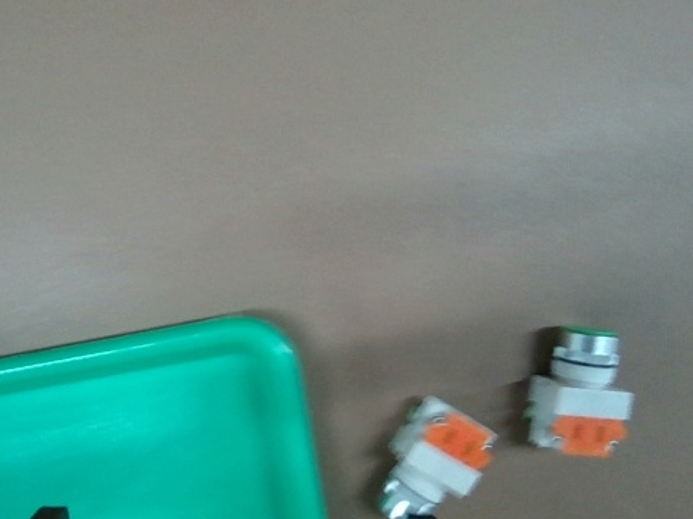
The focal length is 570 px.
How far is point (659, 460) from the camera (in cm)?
31.3
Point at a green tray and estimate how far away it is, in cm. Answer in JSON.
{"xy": [169, 435], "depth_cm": 30.1}
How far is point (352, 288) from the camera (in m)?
0.294
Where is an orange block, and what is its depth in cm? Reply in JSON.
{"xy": [456, 435], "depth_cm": 28.0}
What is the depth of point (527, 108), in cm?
28.3
